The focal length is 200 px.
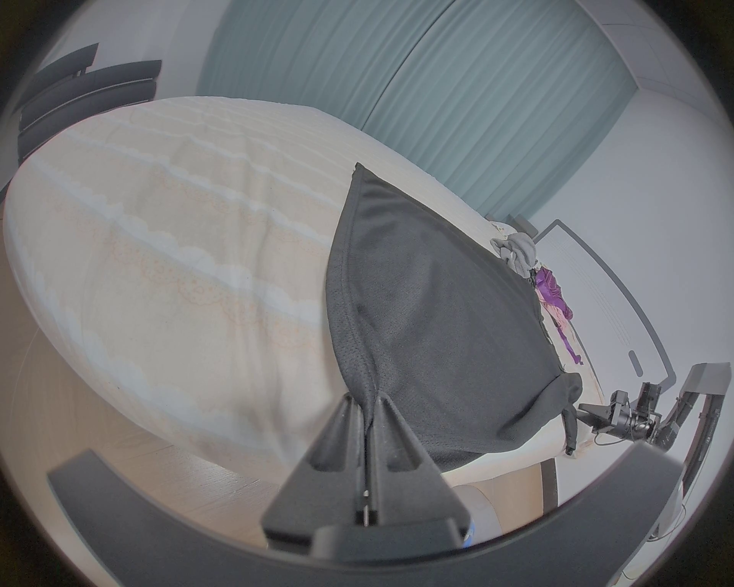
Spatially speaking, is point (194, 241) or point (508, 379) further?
point (508, 379)

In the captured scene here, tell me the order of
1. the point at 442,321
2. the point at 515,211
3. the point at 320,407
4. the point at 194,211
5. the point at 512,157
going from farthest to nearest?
the point at 515,211, the point at 512,157, the point at 442,321, the point at 194,211, the point at 320,407

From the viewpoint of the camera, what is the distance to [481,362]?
0.580 ft

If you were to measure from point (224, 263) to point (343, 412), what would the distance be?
0.108m

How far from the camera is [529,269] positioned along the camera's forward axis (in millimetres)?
539

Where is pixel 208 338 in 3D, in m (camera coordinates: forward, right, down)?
(0.080, -0.077, 0.022)

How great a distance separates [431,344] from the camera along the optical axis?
6.10 inches

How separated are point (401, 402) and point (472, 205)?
6.364ft

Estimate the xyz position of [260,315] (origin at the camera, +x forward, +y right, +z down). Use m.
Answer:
(0.101, -0.058, 0.012)

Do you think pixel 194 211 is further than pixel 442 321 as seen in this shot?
No

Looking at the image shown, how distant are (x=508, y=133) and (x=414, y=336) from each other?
1912mm

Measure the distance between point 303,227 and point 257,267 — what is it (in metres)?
0.065

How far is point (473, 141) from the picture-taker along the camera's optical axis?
1.188 meters

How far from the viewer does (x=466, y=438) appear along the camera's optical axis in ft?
0.387

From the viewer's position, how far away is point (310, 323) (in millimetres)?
115

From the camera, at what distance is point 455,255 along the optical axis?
0.290 m

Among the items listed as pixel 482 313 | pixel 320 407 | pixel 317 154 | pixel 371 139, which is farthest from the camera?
pixel 371 139

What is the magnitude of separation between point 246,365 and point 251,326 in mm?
21

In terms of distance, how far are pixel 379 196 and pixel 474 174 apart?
1634 mm

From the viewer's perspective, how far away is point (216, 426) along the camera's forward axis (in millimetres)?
65

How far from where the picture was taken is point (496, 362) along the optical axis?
7.45 inches

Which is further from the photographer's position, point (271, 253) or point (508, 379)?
point (508, 379)

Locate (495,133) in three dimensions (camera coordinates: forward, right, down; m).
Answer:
(1.096, 1.002, -1.242)
